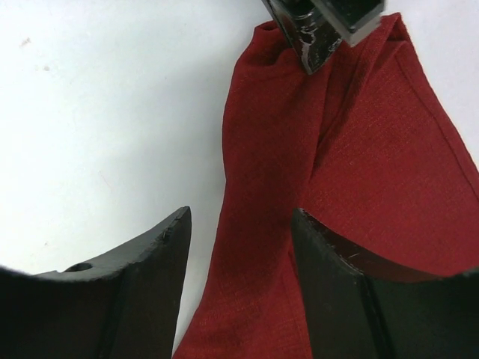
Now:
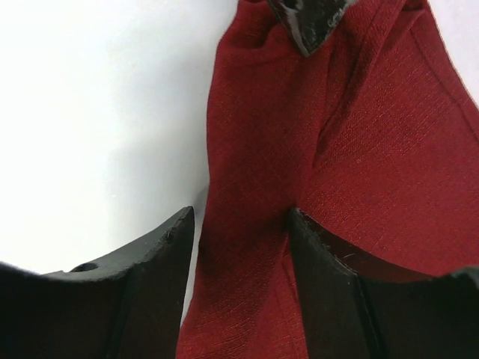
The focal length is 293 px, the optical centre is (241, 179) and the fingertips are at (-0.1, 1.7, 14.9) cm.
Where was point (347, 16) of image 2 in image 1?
[344, 42]
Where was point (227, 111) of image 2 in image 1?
[240, 117]
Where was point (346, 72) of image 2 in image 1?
[343, 86]
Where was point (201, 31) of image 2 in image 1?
[213, 45]
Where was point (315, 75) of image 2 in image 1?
[316, 88]
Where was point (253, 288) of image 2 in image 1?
[257, 276]
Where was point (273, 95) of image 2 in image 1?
[279, 103]
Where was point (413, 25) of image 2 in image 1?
[397, 52]
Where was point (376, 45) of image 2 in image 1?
[369, 63]
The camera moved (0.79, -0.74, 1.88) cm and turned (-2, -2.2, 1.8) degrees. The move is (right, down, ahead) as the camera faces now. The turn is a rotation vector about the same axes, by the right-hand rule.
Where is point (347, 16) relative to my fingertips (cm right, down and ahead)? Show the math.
Match in image 1: (344, 42)
Lens distortion: small
Without the rotation = (344, 42) rotated by (2, 2.2, -1.8) degrees = (354, 24)
Parallax in y = 24 - 16 = 8 px, too small to triangulate
Depth by eye ~ 14.4 cm
Right of the camera = (x - centre x) * depth / focal length = (347 - 241) * 14.4 / 293 = 5.2 cm
Down from the camera = (y - centre y) * depth / focal length = (16 - 179) * 14.4 / 293 = -8.0 cm
From the fingertips = (right, down, depth) - fingertips = (5.2, -8.0, 14.4) - (-0.1, 1.7, 14.9) = (5.3, -9.7, -0.5) cm
Between the fingers? no
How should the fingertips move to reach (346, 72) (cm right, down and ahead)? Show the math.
Match in image 1: (343, 86)
Lens distortion: small
Without the rotation = (343, 86) rotated by (2, 2.2, -1.8) degrees = (354, 70)
Parallax in x = 354 - 346 = 8 px, too small to triangulate
Depth by eye ~ 15.1 cm
Right of the camera = (x - centre x) * depth / focal length = (346 - 241) * 15.1 / 293 = 5.4 cm
Down from the camera = (y - centre y) * depth / focal length = (72 - 179) * 15.1 / 293 = -5.5 cm
From the fingertips = (right, down, depth) - fingertips = (5.4, -5.5, 15.1) - (-0.1, 1.7, 14.9) = (5.5, -7.2, 0.2) cm
Between the fingers? no
